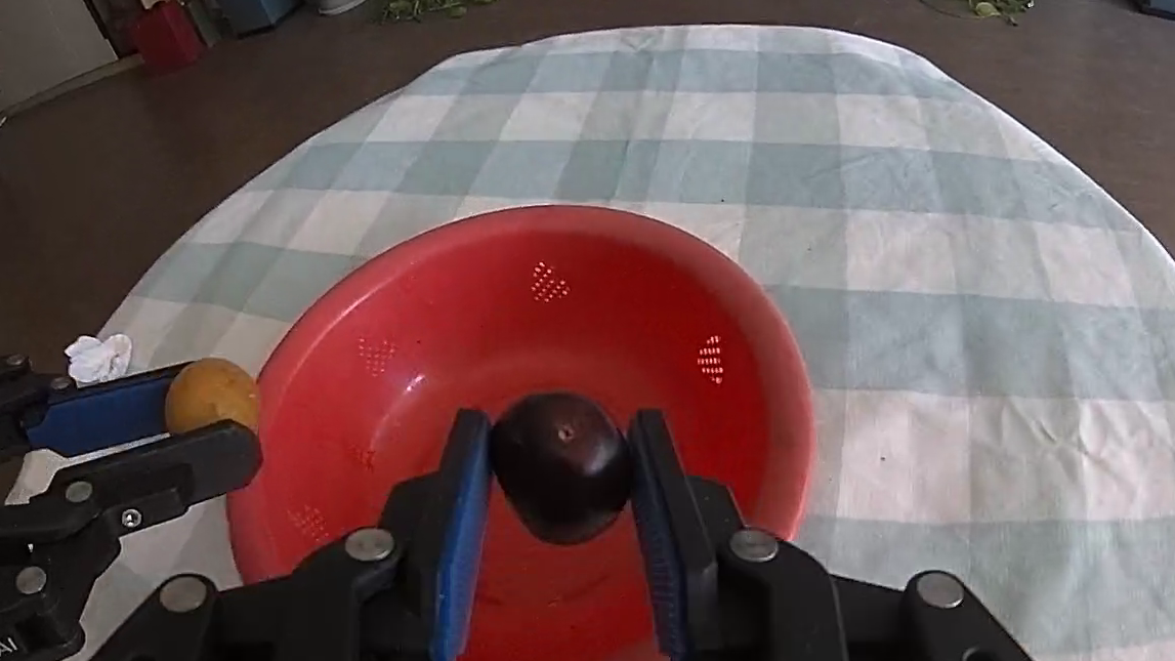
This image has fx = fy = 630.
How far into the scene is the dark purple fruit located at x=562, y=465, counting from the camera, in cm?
10.3 centimeters

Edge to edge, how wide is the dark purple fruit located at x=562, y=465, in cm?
2.3 centimeters

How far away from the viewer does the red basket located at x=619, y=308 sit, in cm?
25.3 centimeters

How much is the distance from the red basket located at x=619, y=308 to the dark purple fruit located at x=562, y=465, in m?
0.153 meters

